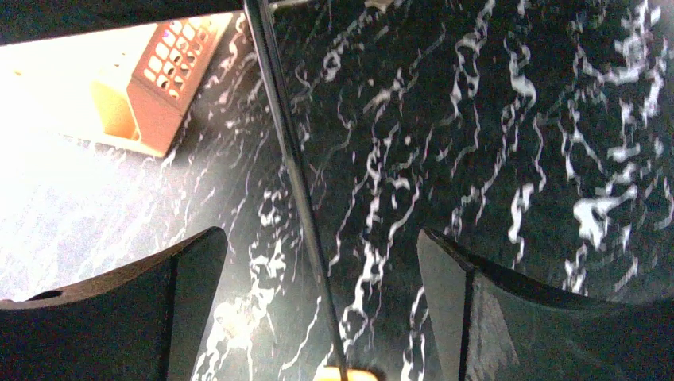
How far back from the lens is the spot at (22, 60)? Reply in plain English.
The camera is 20.9 inches from the spot at (22, 60).
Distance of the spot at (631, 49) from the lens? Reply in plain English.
Estimated at 12.3 inches.
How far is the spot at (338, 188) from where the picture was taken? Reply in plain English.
Around 14.4 inches.
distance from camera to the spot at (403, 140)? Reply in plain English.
Around 14.2 inches.
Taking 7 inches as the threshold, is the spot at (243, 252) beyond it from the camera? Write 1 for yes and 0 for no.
1
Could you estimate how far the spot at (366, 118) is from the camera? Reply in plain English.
Estimated at 15.1 inches.
